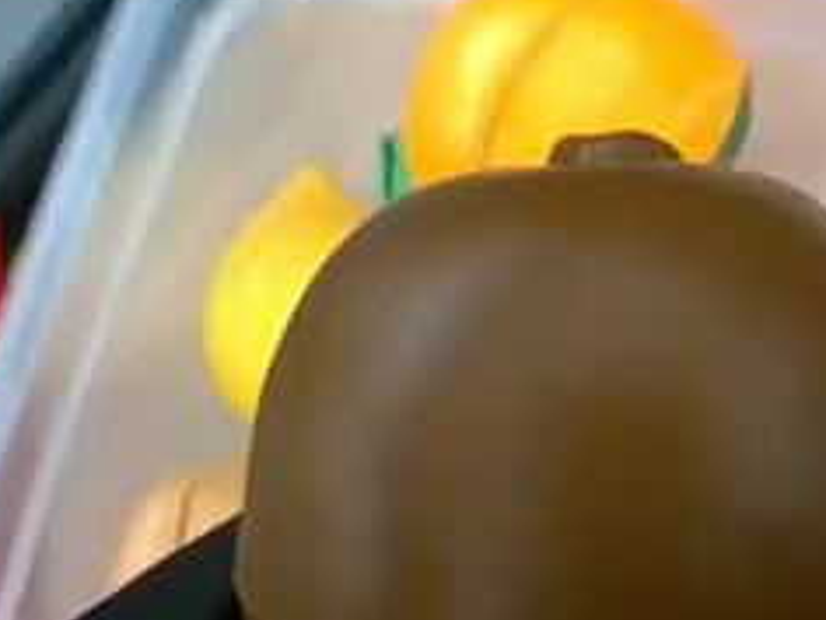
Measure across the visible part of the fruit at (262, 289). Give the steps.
Physical span ≈ 4.6 cm
Endpoints: (214, 375), (330, 172)
Span in pixels = sqrt((330 - 214)^2 + (375 - 172)^2) = 234 px
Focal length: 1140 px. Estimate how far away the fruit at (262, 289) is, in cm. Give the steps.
Distance from the camera = focal length * physical span / span in pixels = 1140 * 4.6 / 234 = 22.4 cm
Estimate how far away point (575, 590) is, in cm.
6.3
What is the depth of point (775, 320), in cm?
6.4
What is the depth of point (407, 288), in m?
0.068
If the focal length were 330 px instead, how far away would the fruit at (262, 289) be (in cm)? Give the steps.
Distance from the camera = focal length * physical span / span in pixels = 330 * 4.6 / 234 = 6.5 cm
